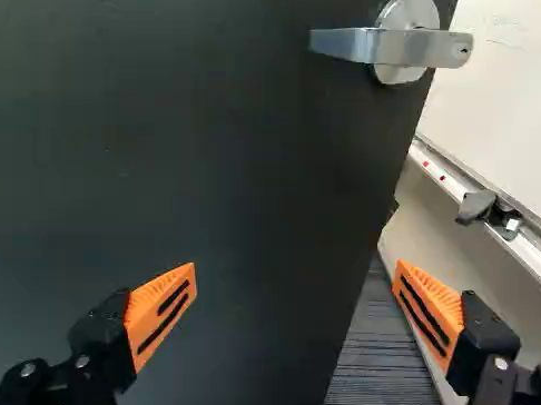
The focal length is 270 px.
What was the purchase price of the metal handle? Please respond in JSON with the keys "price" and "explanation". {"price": null, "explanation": "The price of the handle cannot be determined from the photo."}
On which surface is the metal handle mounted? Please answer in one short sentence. The metal handle is mounted on the large dark door panel.
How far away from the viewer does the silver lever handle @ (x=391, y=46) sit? 19.6 cm
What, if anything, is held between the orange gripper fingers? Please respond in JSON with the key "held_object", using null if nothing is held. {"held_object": null}
